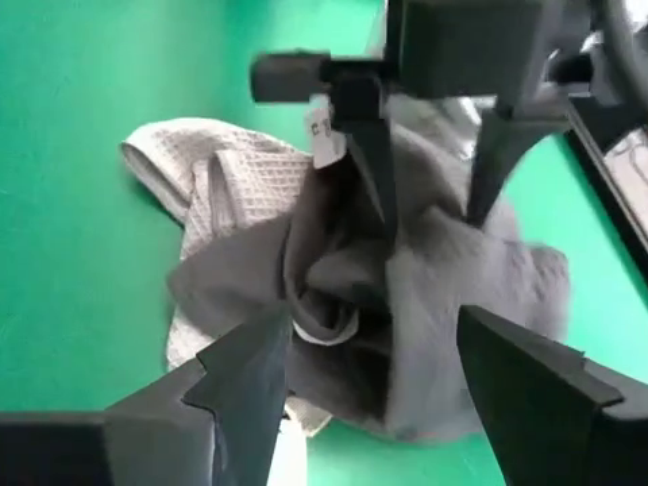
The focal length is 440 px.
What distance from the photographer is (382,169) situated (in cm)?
21.6

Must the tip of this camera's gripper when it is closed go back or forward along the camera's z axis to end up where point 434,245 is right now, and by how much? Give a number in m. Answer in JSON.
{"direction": "forward", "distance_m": 0.121}

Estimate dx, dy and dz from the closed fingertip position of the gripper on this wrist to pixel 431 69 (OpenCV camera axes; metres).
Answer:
(0.023, -0.081, 0.044)

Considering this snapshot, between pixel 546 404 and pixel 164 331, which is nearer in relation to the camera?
pixel 546 404

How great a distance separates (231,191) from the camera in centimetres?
30.4

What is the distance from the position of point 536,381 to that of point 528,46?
0.386 feet

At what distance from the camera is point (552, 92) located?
19.5cm

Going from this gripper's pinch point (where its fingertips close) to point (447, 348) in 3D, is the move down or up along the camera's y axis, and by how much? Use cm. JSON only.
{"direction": "down", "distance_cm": 3.4}

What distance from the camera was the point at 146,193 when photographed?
13.55 inches

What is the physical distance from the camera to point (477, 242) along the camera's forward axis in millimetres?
230

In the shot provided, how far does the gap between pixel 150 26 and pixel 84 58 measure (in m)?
0.081

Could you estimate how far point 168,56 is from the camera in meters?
0.429

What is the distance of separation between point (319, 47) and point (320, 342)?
36.9 cm

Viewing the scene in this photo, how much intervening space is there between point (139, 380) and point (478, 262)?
0.703 feet

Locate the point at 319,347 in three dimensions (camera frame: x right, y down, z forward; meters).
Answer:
(-0.003, 0.067, 0.282)

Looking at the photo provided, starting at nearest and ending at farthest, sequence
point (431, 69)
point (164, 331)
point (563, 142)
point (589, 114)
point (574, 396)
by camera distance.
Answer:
point (574, 396) → point (431, 69) → point (164, 331) → point (563, 142) → point (589, 114)

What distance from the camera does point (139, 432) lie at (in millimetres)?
40

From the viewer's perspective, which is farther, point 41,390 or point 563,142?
point 563,142

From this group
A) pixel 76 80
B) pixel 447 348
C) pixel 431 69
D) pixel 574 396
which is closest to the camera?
pixel 574 396

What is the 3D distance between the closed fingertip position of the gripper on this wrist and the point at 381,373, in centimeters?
18.3

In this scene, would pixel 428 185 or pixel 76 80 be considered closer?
pixel 428 185

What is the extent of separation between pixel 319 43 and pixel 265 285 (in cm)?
34.5

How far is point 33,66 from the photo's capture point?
379mm

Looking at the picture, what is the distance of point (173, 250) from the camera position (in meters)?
0.326

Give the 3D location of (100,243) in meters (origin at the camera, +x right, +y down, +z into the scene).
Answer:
(-0.157, 0.001, 0.314)

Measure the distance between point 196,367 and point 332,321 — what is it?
213mm

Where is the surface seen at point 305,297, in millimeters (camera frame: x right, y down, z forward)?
(-11, 35, 282)
